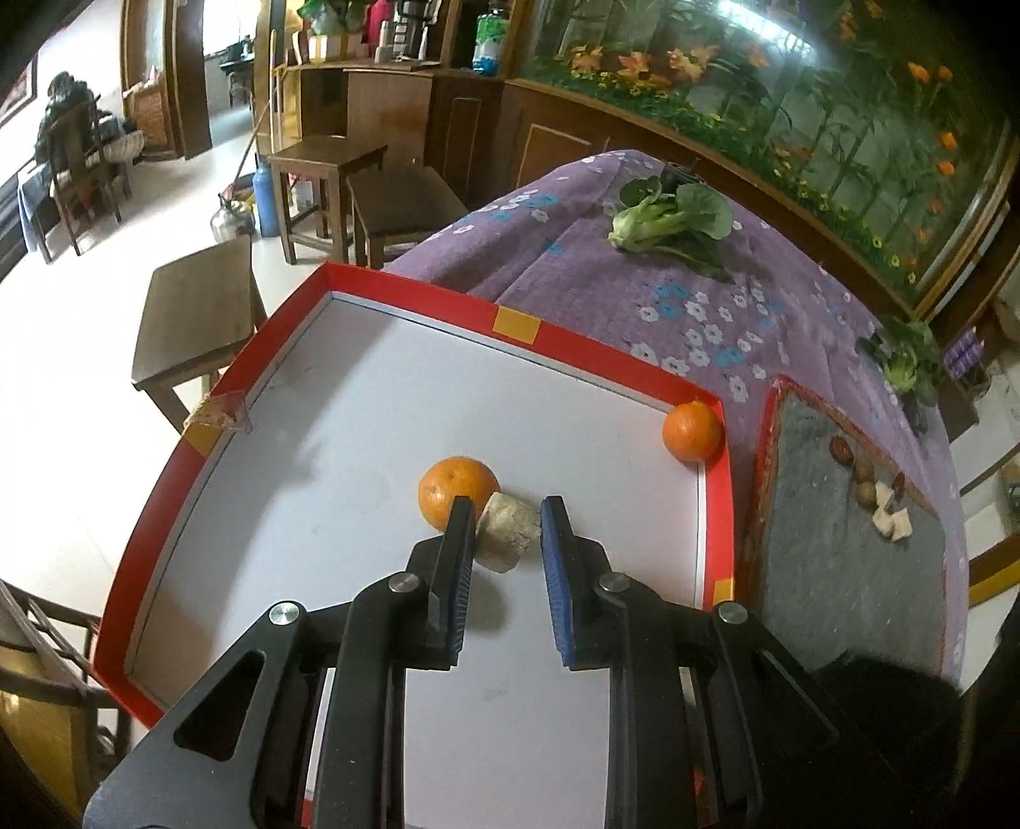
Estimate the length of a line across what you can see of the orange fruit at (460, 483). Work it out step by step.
Physical size: about 3.2 cm
Edge pixels: (431, 525), (477, 460)
Apparent size = sqrt((477 - 431)^2 + (525 - 460)^2) = 80 px
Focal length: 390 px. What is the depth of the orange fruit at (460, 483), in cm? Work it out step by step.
Distance = focal length * physical size / apparent size = 390 * 3.2 / 80 = 15.6 cm
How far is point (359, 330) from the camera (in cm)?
21.6
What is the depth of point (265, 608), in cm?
12.7
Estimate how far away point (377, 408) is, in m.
0.191
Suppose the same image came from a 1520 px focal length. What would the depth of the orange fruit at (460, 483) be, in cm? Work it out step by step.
Distance = focal length * physical size / apparent size = 1520 * 3.2 / 80 = 60.8 cm
